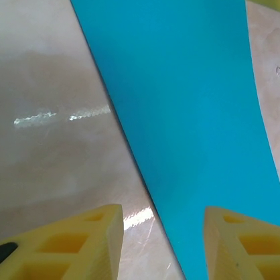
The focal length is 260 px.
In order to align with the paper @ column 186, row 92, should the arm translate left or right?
Right.

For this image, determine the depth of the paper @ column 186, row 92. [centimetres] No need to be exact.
Around 14 cm.

